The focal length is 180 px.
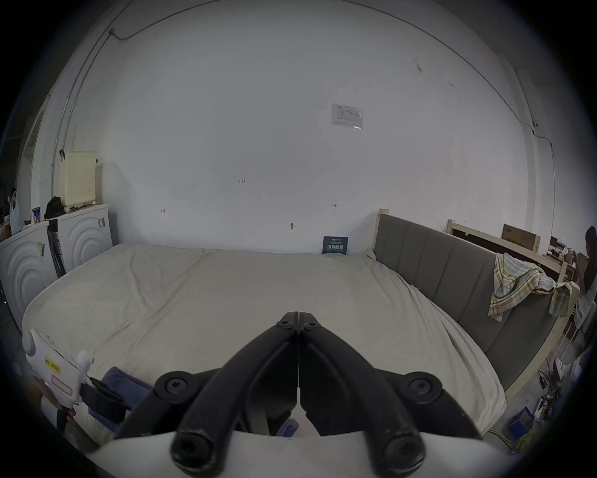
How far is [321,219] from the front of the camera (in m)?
1.173

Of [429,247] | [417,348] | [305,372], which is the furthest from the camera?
[429,247]

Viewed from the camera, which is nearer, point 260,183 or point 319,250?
point 260,183

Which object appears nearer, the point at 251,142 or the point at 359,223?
the point at 251,142

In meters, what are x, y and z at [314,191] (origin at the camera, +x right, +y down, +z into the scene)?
(0.102, -0.313, 1.121)

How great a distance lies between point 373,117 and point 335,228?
0.870 metres

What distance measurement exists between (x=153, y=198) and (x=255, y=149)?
868mm

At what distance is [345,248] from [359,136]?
0.799 m

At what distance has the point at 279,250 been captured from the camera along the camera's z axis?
3.960ft

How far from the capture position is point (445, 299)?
0.476m

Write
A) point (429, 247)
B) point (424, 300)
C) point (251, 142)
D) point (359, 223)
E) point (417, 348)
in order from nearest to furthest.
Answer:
point (417, 348) < point (424, 300) < point (429, 247) < point (251, 142) < point (359, 223)

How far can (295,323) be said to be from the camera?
97 mm

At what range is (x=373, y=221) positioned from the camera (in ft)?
3.946

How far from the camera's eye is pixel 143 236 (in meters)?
1.095

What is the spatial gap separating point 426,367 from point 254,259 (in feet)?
3.122

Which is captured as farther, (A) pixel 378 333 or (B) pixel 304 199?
(B) pixel 304 199

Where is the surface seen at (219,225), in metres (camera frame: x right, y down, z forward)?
(-0.540, -0.093, 1.129)

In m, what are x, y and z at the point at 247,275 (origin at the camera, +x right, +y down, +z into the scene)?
(-0.246, 0.171, 0.810)

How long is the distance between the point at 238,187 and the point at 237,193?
39mm

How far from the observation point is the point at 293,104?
3.120 ft

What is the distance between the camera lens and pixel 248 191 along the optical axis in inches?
42.88

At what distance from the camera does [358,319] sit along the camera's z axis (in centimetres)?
53.5

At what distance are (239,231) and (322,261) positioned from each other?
0.582m
